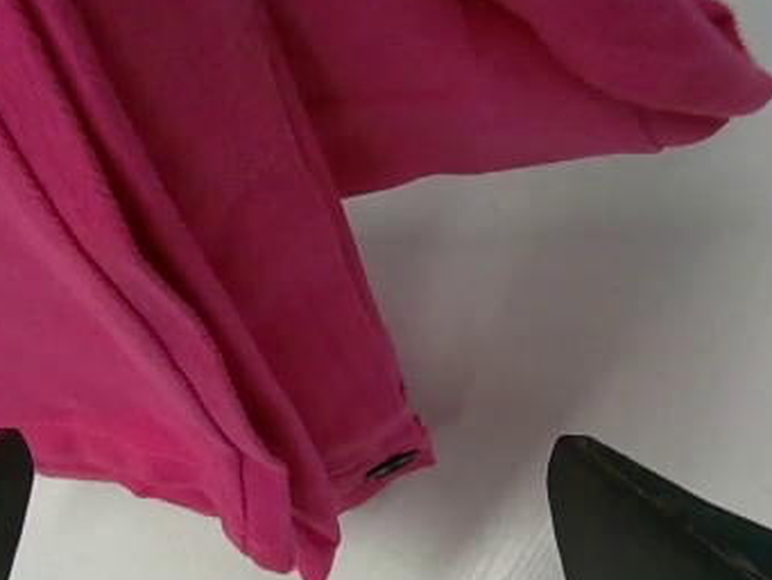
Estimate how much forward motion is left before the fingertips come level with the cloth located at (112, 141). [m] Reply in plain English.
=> 0.043 metres more.
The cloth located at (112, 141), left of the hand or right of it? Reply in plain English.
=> Left!
